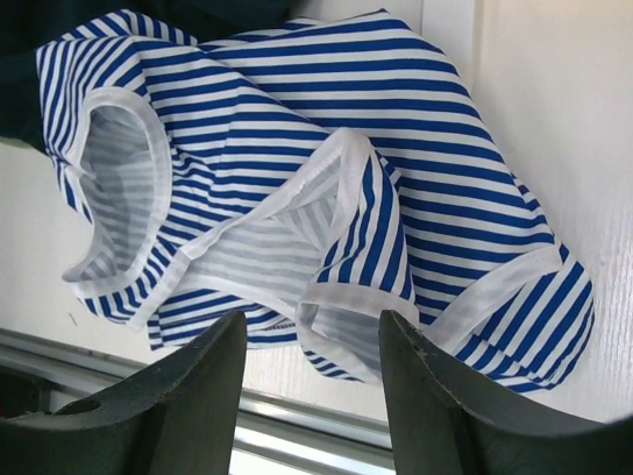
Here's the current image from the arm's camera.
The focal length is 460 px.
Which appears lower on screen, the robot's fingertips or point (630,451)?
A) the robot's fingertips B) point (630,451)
B

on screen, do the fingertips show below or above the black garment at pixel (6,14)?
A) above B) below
B

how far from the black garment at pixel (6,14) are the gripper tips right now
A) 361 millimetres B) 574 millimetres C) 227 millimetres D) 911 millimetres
A

